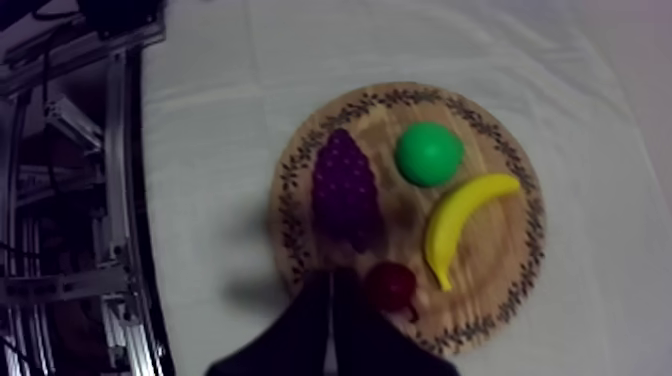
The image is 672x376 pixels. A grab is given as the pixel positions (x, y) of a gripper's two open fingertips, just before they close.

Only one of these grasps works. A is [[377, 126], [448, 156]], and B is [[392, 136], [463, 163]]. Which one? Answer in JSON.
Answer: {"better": "B", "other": "finger_hits_object"}

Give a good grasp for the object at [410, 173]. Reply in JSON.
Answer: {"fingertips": [[391, 133], [458, 184]]}

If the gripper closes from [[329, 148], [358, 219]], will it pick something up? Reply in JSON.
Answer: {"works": false, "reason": "too_narrow"}

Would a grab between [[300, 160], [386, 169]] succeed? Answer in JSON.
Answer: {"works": true}

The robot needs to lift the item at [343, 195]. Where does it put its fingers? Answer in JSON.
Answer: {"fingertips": [[303, 183], [382, 182]]}

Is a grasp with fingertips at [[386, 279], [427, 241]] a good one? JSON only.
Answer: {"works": false, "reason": "finger_hits_object"}

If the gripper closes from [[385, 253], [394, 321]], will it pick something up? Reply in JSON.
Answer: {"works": true}

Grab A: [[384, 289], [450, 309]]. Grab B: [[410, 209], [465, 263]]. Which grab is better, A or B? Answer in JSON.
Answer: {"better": "B", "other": "misses"}

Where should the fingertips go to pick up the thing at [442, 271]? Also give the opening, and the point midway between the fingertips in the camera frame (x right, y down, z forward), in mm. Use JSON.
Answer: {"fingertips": [[408, 217], [471, 240]], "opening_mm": 72, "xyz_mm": [96, 41, 391]}

